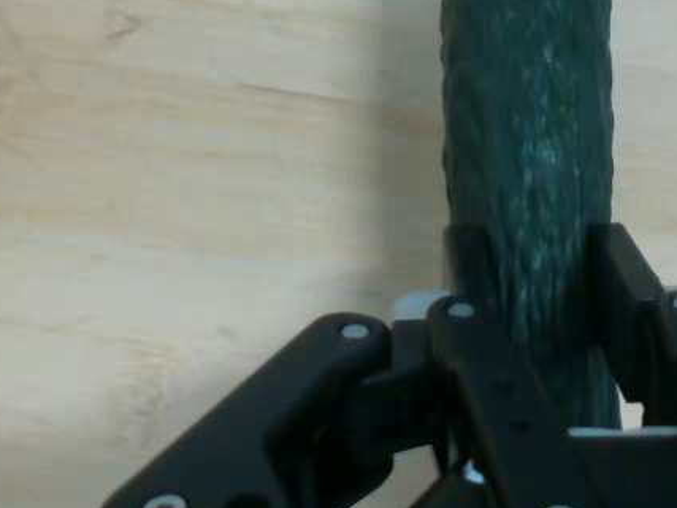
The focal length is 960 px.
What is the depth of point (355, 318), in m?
0.152
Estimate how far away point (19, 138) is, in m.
0.255
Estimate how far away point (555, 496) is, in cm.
9.8
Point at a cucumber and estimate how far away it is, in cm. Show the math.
Position in the image: (528, 108)
Endpoints: (443, 109), (611, 108)
Size in pixels = √((611 - 443)² + (109 - 108)²) = 168 px
True size ≈ 3.5 cm
Depth = focal length × true size / size in pixels = 960 × 3.5 / 168 = 20.0 cm
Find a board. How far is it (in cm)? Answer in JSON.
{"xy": [145, 108], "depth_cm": 26.2}
